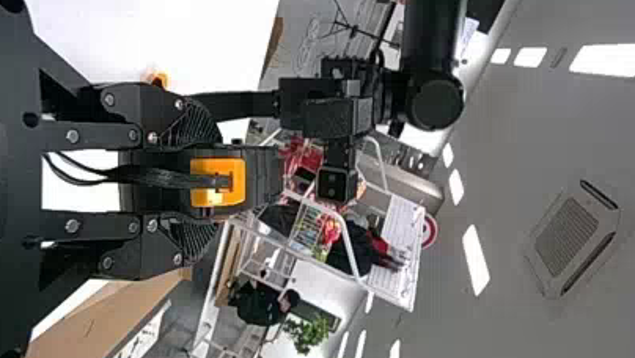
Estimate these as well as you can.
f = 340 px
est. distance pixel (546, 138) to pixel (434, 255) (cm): 281
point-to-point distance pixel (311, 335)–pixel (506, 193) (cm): 568
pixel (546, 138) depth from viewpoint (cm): 374
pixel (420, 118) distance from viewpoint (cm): 43
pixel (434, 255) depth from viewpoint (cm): 585
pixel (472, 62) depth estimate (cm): 726
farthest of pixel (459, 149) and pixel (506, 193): pixel (459, 149)
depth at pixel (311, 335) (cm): 791
